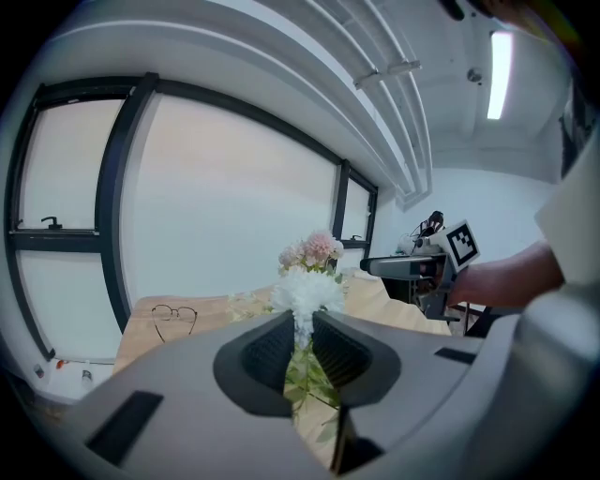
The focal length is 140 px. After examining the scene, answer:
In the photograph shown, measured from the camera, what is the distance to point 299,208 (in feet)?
3.767

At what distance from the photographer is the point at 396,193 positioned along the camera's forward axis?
176.2 centimetres

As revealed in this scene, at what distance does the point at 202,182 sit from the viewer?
26.50 inches

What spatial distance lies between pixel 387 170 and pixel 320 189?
99.8 centimetres

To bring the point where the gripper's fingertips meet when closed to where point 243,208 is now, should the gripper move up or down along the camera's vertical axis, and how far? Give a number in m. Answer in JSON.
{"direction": "up", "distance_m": 0.260}

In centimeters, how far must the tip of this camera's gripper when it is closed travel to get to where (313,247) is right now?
16.7

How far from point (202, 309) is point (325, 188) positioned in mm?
1311

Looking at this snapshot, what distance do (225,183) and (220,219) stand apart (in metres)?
0.222

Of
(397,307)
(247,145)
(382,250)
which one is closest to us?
(397,307)

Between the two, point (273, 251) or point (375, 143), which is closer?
point (273, 251)

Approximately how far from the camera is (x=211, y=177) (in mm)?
697

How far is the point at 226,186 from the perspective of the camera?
0.763 metres

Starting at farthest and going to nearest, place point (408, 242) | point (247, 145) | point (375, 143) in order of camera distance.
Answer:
point (408, 242)
point (375, 143)
point (247, 145)

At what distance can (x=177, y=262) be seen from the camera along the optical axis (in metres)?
0.652

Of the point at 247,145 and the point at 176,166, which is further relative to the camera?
the point at 247,145

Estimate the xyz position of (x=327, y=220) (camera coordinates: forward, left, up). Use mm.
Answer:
(1408, -277, 203)

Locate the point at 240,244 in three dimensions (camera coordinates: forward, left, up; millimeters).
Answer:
(888, 393, -23)

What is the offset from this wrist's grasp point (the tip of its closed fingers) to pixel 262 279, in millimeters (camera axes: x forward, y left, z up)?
(929, 292, -245)

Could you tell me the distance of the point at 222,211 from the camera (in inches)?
30.66

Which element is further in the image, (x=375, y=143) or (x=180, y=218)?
(x=375, y=143)

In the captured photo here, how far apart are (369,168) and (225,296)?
172.1cm

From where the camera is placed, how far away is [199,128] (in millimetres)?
576

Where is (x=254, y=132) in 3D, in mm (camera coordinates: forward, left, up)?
(787, 306, 725)

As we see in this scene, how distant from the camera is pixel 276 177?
37.91 inches

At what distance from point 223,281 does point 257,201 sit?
1.915ft

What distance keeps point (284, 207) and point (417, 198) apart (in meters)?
2.696

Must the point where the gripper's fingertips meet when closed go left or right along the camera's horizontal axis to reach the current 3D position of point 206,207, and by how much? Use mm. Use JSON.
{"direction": "left", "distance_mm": 544}
